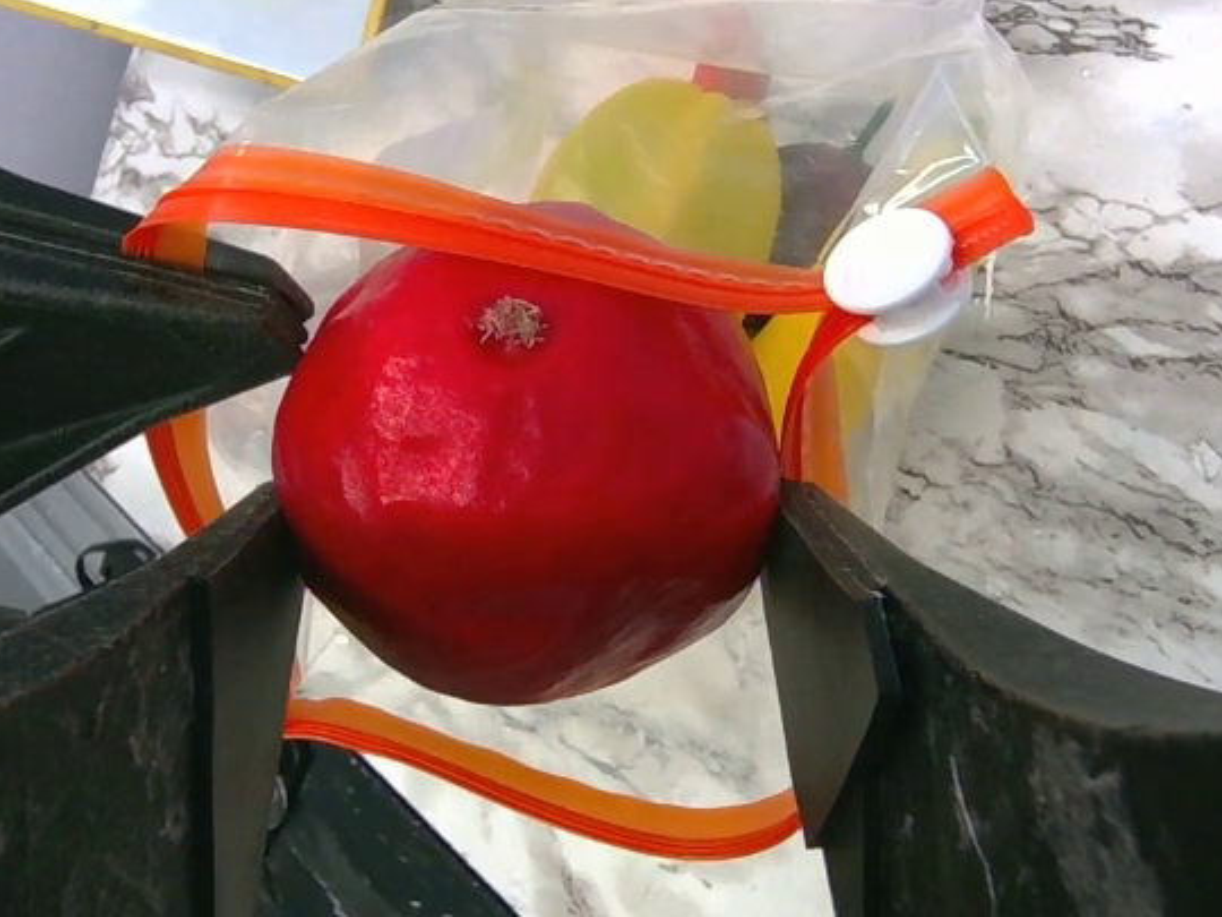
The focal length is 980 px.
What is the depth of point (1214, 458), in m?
0.266
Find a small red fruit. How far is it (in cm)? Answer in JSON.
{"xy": [528, 458], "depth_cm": 11.2}
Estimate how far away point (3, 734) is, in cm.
6.5
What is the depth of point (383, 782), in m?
0.441
